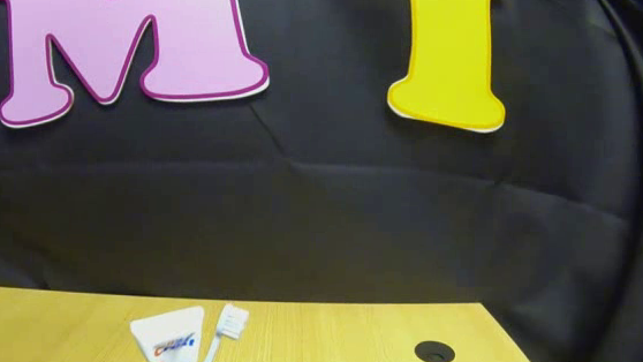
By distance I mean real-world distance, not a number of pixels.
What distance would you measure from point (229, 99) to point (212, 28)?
105 mm

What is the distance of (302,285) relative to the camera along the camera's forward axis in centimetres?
52.1

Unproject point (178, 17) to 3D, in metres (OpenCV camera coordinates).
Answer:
(-0.145, -0.233, 0.387)

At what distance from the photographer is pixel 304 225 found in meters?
0.490

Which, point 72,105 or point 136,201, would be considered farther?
point 136,201

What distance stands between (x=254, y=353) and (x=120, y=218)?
279mm

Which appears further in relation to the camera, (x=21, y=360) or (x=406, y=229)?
(x=406, y=229)

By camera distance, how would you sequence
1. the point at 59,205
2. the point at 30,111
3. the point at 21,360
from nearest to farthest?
the point at 21,360, the point at 30,111, the point at 59,205

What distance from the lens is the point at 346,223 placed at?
19.44 inches

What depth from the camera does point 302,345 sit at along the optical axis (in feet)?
1.315

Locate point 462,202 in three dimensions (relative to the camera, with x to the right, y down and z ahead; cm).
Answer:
(20.0, 2.1, 49.7)

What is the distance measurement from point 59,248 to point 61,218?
0.070 m

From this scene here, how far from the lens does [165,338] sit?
190 millimetres

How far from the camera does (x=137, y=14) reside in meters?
0.374

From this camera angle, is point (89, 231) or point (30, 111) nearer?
point (30, 111)

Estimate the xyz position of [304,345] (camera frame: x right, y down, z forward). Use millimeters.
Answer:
(-11, 217, 402)

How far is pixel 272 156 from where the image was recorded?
456 millimetres

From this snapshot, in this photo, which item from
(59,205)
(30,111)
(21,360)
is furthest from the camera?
(59,205)

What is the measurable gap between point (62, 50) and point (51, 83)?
0.054 metres

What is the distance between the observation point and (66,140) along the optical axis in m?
0.404

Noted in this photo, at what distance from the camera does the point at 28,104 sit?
372mm

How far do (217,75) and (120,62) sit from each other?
119mm

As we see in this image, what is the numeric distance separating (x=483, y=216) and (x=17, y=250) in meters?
0.745
